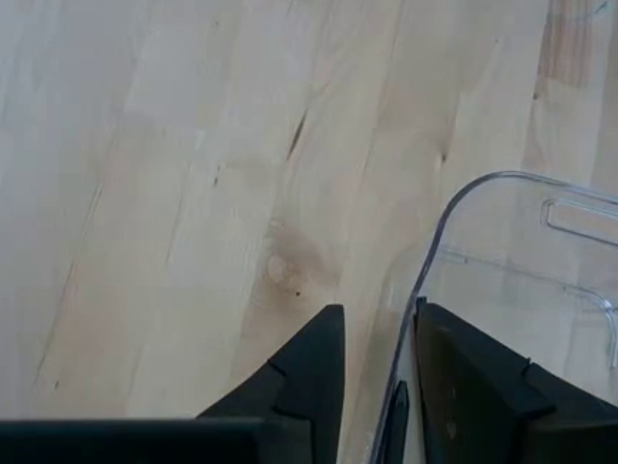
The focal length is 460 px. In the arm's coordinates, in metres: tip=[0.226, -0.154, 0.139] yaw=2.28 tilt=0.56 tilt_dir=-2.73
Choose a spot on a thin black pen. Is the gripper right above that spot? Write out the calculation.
Thin black pen: pixel (396, 423)
Where the gripper would land: (307, 334)
Gap right in the picture: about 0.048 m
Gap up in the picture: about -0.048 m
Picture right, in the arm's axes = (cos(yaw), sin(yaw)) = (cos(2.28), sin(2.28)) = (-0.651, 0.759)
Picture up, in the arm's axes = (-sin(yaw), cos(yaw)) = (-0.759, -0.651)
Move = gap right * picture right + gap up * picture up = 0.048 * (-0.651, 0.759) + (-0.048) * (-0.759, -0.651) = (0.005, 0.068) m
Target = tip + move = (0.226, -0.154) + (0.005, 0.068) = (0.231, -0.086) m
Distance to move = sqrt(0.005^2 + 0.068^2) = 0.068 m
Lined up (within 0.02 m)? 0.068 >= 0.02, so no
